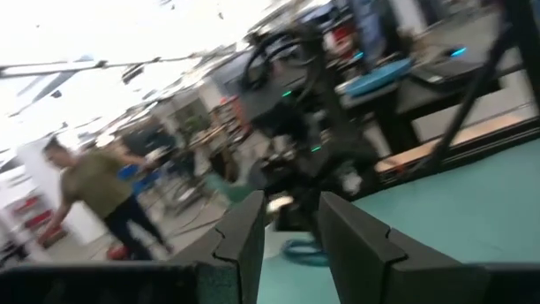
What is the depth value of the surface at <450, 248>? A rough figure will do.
44 cm
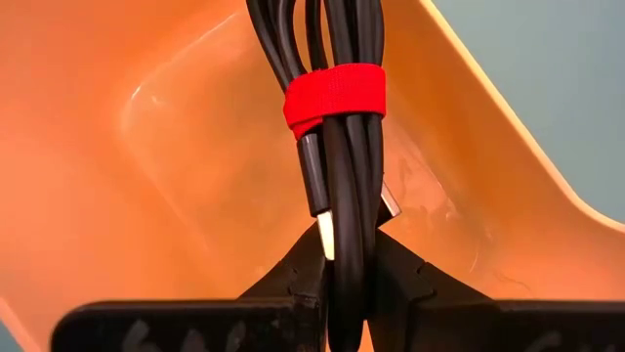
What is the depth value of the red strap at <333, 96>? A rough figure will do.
8 cm
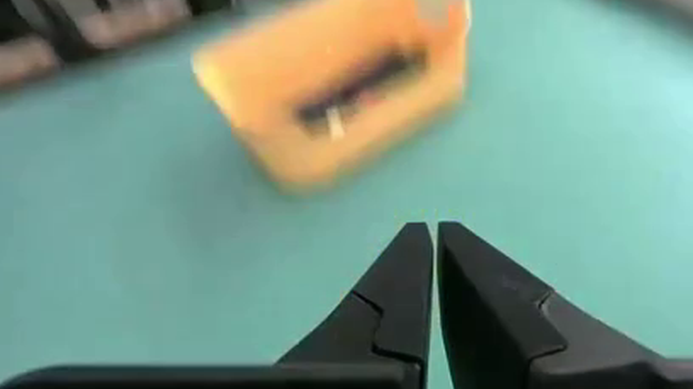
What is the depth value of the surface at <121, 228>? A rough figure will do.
38 cm
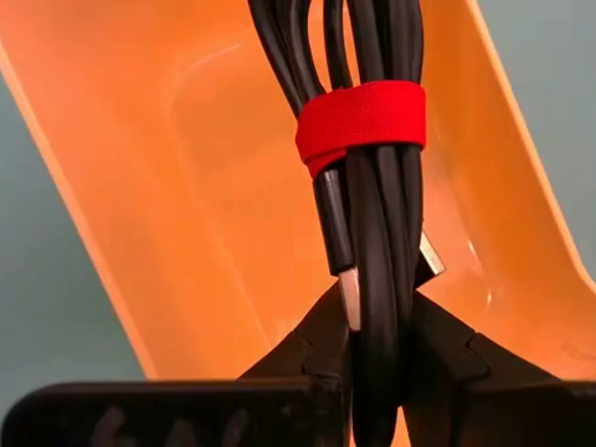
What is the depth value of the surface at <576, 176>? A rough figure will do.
19 cm
